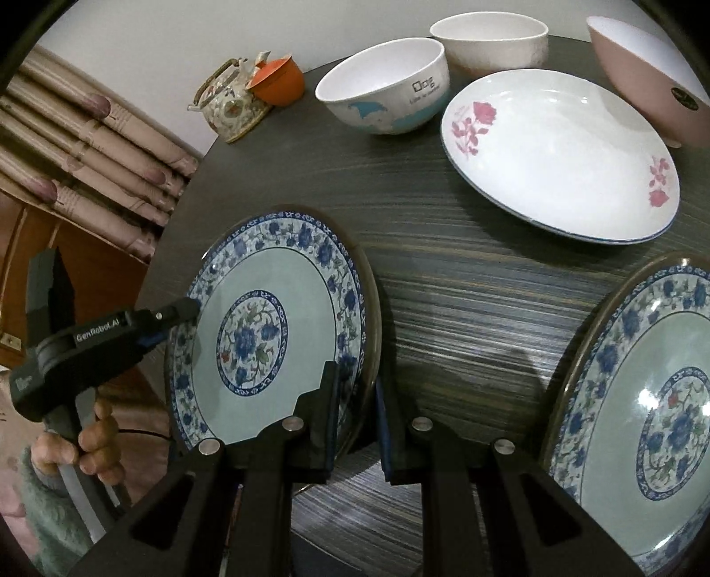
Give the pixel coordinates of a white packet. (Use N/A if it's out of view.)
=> N/A
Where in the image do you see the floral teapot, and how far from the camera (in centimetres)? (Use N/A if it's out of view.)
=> column 231, row 102, 32.4 cm
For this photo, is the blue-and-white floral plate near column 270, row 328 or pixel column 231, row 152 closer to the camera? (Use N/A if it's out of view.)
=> the blue-and-white floral plate near column 270, row 328
